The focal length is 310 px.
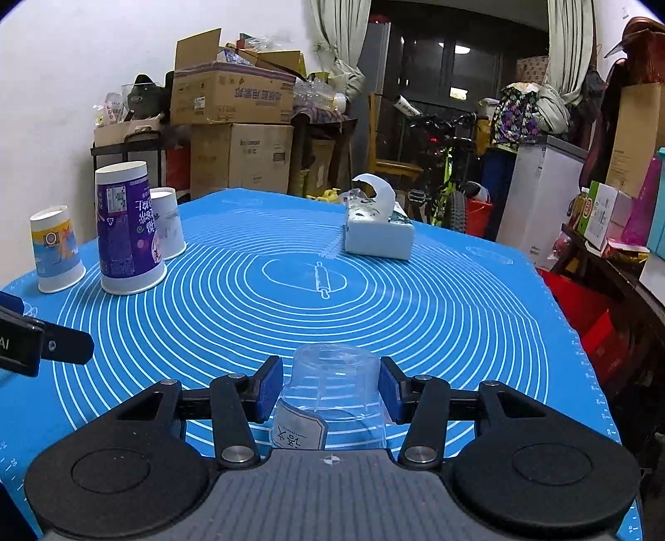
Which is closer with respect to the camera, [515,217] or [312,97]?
[312,97]

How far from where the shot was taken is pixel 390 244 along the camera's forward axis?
40.4cm

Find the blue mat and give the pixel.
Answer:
(457, 312)

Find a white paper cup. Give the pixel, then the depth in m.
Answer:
[166,222], 0.323 m

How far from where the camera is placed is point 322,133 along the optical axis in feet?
5.240

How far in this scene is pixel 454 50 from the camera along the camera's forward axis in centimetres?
230.6

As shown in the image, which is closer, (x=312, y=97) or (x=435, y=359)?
(x=435, y=359)

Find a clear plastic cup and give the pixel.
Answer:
(332, 395)

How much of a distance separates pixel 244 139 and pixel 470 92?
8.821ft

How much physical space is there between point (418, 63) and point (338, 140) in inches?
71.39

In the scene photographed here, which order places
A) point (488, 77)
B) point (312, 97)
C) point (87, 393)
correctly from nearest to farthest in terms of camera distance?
point (87, 393) < point (312, 97) < point (488, 77)

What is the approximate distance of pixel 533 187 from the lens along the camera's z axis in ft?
4.018

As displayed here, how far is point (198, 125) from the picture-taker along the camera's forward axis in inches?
39.72

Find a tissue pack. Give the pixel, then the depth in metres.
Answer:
(378, 229), 0.395 metres

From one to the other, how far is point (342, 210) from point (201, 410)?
561mm

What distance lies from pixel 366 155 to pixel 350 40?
34.24 inches

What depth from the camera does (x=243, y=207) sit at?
56.0 cm

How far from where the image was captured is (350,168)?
213.2cm

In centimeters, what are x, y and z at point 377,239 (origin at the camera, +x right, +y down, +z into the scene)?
(5.9, -6.9, 40.1)

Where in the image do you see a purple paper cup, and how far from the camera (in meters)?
[126,237], 0.246 meters

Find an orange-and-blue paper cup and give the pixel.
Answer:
(56, 254)

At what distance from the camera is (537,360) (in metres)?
0.249

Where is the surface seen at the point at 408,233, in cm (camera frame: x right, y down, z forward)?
(9.9, -7.8, 39.6)
